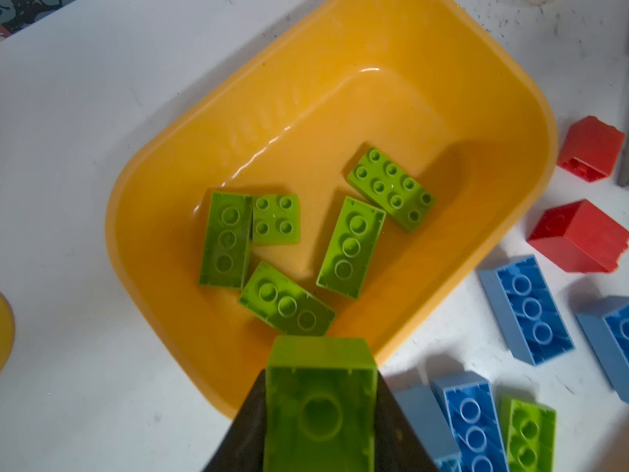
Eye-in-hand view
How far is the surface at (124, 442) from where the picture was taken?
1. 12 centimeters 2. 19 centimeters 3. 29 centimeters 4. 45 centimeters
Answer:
2
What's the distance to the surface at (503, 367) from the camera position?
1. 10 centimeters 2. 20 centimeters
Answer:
2
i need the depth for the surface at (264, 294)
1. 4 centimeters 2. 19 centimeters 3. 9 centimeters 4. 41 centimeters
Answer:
2
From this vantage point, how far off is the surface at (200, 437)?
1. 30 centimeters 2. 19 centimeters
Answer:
2
